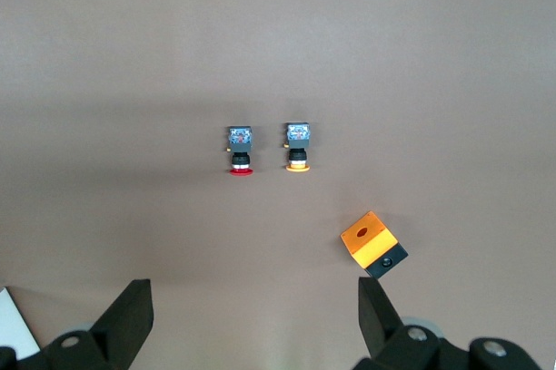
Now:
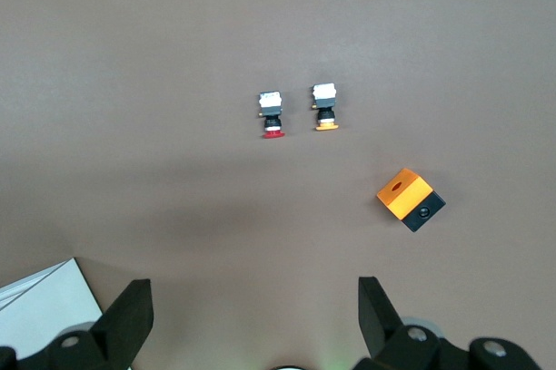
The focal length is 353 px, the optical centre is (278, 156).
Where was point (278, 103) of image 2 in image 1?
[248, 140]
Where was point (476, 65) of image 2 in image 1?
[451, 116]
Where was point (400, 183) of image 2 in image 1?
[365, 229]
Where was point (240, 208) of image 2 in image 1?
[199, 242]
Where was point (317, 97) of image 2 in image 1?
[290, 138]
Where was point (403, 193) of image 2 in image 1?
[369, 244]
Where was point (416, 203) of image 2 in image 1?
[380, 254]
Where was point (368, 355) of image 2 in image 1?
on the gripper
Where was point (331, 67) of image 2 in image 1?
[307, 104]
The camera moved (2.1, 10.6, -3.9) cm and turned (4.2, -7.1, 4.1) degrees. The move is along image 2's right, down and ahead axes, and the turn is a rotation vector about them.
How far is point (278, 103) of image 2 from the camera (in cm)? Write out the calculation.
Match in image 1: (248, 140)
Lens distortion: small
With the camera's turn undone = (248, 140) rotated by (-4.2, 7.1, -4.1) degrees = (292, 167)
Disparity in y = 167 - 103 = 64 px
Pixels from centre = 167 - 156 = 11 px
Depth = (focal length * move down - pixels from centre * move ahead) / disparity = (353 * 10.6 - 11 * (-3.9)) / 64 = (3741.8 - (-42.9)) / 64 = 3784.7 / 64 = 59.1 cm
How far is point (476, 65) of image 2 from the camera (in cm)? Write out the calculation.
Match in image 1: (451, 116)
Lens distortion: small
With the camera's turn undone = (451, 116) rotated by (-4.2, 7.1, -4.1) degrees = (505, 125)
Disparity in y = 125 - 65 = 60 px
Pixels from centre = 125 - 156 = -31 px
Depth = (focal length * move down - pixels from centre * move ahead) / disparity = (353 * 10.6 - (-31) * (-3.9)) / 60 = (3741.8 - 120.9) / 60 = 3620.9 / 60 = 60.3 cm
